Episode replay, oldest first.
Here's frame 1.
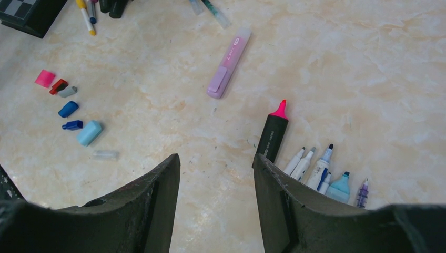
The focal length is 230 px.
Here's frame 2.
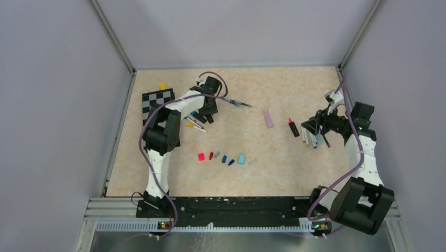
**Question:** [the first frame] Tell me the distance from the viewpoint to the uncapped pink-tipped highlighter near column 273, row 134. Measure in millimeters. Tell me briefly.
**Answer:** Roughly 289 mm.

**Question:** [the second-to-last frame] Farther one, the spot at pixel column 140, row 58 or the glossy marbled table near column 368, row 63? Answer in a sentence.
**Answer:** The spot at pixel column 140, row 58 is further away.

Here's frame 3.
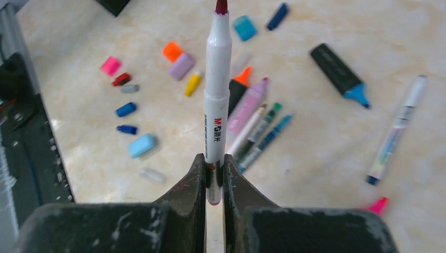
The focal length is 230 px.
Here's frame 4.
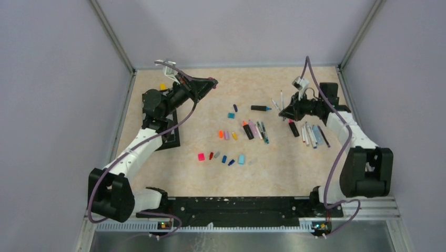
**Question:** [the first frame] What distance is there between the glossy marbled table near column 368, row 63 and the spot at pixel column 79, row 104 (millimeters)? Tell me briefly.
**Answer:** 465 mm

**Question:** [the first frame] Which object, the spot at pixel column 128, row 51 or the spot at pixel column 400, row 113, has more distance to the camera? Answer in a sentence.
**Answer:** It would be the spot at pixel column 128, row 51.

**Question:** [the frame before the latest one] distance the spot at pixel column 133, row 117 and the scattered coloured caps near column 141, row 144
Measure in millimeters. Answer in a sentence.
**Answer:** My estimate is 66 mm.

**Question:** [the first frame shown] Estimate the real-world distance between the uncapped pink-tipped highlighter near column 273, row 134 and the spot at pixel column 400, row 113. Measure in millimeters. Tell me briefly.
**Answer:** Around 155 mm, point to point.

